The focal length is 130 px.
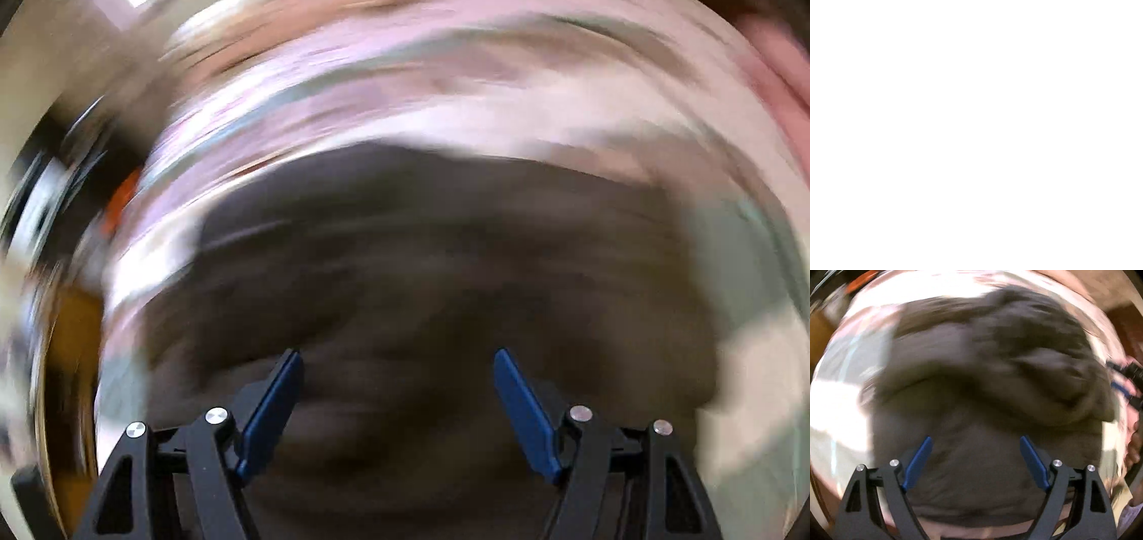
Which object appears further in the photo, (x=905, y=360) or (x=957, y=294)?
(x=957, y=294)

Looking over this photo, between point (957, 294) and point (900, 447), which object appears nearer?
point (900, 447)

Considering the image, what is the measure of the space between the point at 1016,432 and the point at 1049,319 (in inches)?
7.77

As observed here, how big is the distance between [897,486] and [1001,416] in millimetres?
188

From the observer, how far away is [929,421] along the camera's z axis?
201 millimetres

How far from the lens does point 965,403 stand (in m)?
0.217

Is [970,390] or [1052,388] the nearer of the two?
[1052,388]

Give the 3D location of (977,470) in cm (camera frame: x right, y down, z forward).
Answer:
(0.2, 10.5, 19.2)

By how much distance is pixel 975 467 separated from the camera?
7.58 inches

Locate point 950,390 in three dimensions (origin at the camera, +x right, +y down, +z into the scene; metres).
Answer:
(-0.044, -0.025, 0.219)

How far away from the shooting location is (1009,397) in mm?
201

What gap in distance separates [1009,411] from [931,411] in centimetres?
12.7

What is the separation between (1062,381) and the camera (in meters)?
0.162

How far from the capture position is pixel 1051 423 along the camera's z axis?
20.9cm

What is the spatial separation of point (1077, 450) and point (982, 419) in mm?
237

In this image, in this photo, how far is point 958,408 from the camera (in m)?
0.213

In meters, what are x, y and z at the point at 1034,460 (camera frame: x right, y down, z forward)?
(0.043, 0.041, 0.085)

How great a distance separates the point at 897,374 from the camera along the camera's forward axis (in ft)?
0.658

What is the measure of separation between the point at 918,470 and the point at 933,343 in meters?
0.210

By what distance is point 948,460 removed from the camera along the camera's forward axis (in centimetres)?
18.9

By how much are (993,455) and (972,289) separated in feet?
1.471
